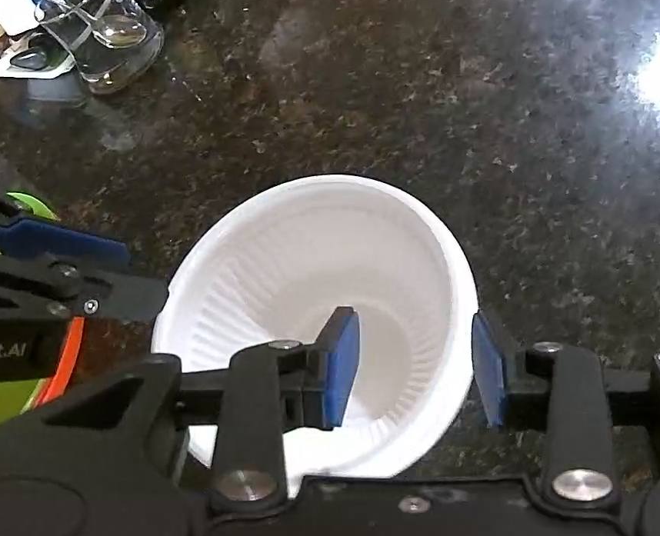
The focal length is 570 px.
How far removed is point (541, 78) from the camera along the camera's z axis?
291mm

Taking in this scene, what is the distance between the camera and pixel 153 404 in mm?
80

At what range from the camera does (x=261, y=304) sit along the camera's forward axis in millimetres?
229

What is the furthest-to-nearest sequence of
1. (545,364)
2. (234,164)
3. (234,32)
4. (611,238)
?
(234,32)
(234,164)
(611,238)
(545,364)

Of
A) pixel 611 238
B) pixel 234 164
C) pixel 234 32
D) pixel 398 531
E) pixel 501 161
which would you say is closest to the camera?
pixel 398 531

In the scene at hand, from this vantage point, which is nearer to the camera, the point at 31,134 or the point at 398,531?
the point at 398,531

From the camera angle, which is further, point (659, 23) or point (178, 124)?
point (178, 124)

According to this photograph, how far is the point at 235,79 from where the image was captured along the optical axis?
368 millimetres

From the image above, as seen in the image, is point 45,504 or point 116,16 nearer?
point 45,504

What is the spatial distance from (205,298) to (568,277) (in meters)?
0.156

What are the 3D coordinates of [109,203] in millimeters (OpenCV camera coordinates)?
(-144, -38, 354)

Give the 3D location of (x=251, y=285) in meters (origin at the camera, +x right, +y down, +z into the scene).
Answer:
(-0.031, 0.007, 0.227)

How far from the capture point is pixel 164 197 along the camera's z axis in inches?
13.38

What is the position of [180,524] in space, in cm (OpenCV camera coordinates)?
(-1.6, 2.7, 5.5)

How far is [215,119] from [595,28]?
0.245 m

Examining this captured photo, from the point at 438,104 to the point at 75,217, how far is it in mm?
245

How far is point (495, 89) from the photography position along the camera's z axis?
0.977ft

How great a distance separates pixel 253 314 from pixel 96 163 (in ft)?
0.716

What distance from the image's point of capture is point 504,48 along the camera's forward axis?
1.014 feet

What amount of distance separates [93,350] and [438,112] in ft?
0.774

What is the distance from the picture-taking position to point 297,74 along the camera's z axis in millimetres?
351

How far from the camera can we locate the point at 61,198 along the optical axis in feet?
1.224

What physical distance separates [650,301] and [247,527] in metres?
0.224
